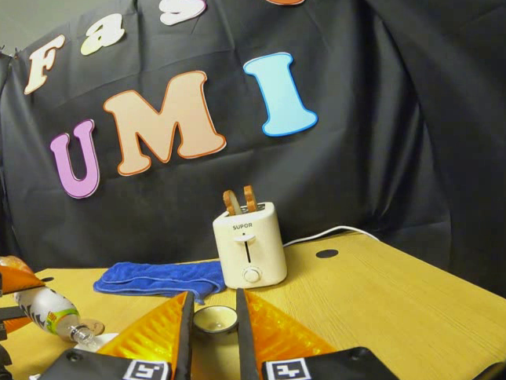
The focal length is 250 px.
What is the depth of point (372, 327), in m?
0.229
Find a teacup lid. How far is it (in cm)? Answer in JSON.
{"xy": [215, 319], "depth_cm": 12.1}
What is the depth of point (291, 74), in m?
0.725
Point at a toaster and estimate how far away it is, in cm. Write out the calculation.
Position in the image: (250, 244)
Edges: (218, 253), (281, 240)
Span in pixels = √((281 - 218)² + (253 - 240)²) = 64 px
Physical span ≈ 12.3 cm
Depth = focal length × physical span / span in pixels = 250 × 12.3 / 64 = 48.0 cm
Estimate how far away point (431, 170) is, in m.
0.538
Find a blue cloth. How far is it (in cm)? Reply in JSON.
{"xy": [160, 279], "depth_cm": 52.2}
